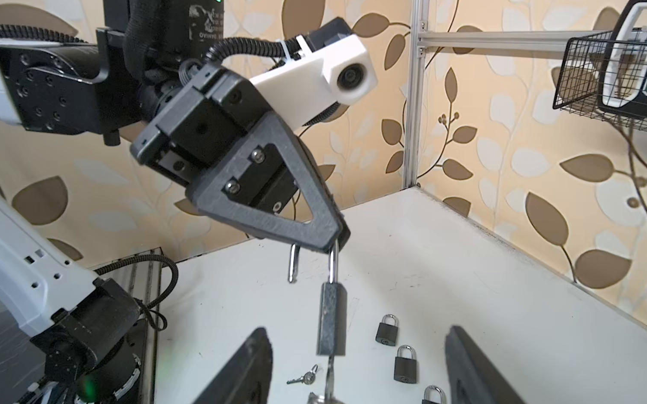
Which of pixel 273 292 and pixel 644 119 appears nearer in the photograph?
pixel 644 119

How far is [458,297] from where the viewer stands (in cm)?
53.0

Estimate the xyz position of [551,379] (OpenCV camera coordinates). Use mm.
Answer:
(326, 237, 393)

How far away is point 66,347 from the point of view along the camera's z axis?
370 millimetres

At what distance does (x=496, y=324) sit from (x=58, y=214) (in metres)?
0.843

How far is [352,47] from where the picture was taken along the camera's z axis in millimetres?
176

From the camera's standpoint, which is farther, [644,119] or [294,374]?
[294,374]

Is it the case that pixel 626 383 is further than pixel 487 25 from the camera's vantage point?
No

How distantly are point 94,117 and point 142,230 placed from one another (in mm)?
560

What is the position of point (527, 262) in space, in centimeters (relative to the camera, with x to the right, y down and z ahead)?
(44.3, 12.2, 58.6)

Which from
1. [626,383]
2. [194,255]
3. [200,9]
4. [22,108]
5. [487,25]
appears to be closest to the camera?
[200,9]

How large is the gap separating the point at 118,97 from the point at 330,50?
16.1 cm

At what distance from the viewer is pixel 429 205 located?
810 millimetres

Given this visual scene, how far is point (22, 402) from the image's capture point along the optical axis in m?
0.446

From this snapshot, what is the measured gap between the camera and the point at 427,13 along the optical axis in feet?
2.397

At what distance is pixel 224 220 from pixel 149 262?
0.632 meters

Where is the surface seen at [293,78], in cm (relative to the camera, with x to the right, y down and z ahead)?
(-1.8, -7.5, 18.6)

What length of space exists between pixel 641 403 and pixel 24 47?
28.62 inches

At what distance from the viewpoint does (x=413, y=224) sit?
74.1 centimetres

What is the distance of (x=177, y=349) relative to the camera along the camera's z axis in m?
0.512

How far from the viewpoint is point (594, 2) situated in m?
0.404

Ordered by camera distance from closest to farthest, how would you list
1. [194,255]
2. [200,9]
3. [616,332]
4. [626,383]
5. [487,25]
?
[200,9], [626,383], [616,332], [487,25], [194,255]

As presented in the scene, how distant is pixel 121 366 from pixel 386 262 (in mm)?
455
